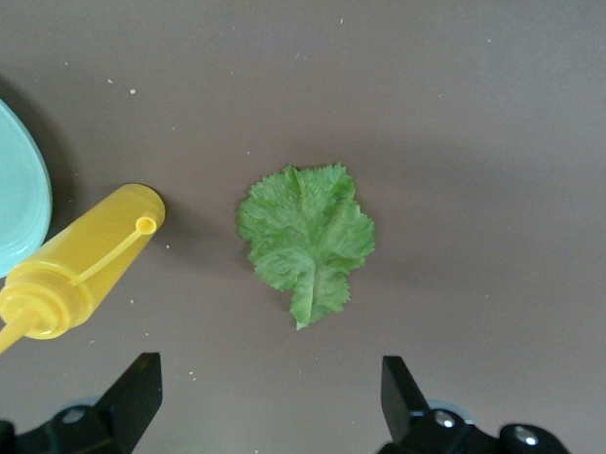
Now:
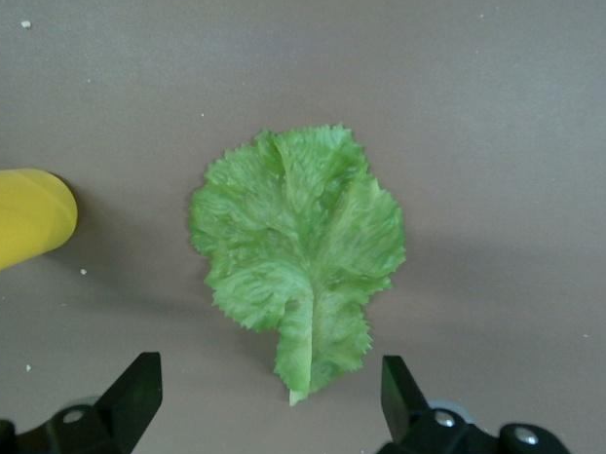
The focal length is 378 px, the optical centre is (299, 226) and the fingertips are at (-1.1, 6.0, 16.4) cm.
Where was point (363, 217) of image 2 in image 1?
[349, 227]
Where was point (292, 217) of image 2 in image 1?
[305, 222]
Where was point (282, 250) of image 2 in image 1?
[296, 239]
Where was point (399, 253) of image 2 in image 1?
[371, 246]
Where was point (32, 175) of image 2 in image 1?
[135, 189]
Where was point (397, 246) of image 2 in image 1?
[370, 243]
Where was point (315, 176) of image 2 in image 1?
[321, 200]
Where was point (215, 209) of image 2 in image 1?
[256, 215]
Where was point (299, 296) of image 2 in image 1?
[307, 270]
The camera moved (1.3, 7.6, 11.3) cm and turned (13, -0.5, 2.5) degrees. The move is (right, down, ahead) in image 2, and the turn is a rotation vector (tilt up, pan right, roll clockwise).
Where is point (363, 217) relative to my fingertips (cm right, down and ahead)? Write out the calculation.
Match in image 1: (349, 227)
Lens distortion: small
Corrected for the turn = (349, 227) rotated by (-13, 0.5, -2.5) degrees = (356, 312)
Disparity in y = 312 - 217 = 95 px
Pixels from centre = 312 - 226 = 86 px
Depth = (focal length * move down - pixels from centre * move ahead) / disparity = (378 * 7.6 - 86 * 11.3) / 95 = (2872.8 - 971.8) / 95 = 1901 / 95 = 20.0 cm
Right of the camera = (x - centre x) * depth / focal length = (363 - 299) * 20.0 / 378 = 3.4 cm
Down from the camera = (y - centre y) * depth / focal length = (217 - 226) * 20.0 / 378 = -0.5 cm
Offset = (right, down, depth) - fingertips = (3.4, -0.5, 20.0) - (-1.1, 6.0, 16.4) = (4.5, -6.5, 3.6) cm
Would the fingertips close on that exact spot? no
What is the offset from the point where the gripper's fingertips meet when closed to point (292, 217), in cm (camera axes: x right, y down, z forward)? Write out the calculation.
Match in image 1: (305, 222)
Lens distortion: small
Corrected for the turn = (305, 222) rotated by (-13, 0.5, -2.5) degrees = (310, 309)
Disparity in y = 309 - 217 = 92 px
Pixels from centre = 309 - 226 = 83 px
Depth = (focal length * move down - pixels from centre * move ahead) / disparity = (378 * 7.6 - 83 * 11.3) / 92 = (2872.8 - 937.9) / 92 = 1934.9 / 92 = 21.0 cm
Right of the camera = (x - centre x) * depth / focal length = (292 - 299) * 21.0 / 378 = -0.4 cm
Down from the camera = (y - centre y) * depth / focal length = (217 - 226) * 21.0 / 378 = -0.5 cm
Offset = (right, down, depth) - fingertips = (-0.4, -0.5, 21.0) - (-1.1, 6.0, 16.4) = (0.7, -6.5, 4.6) cm
Would the fingertips close on that exact spot? no
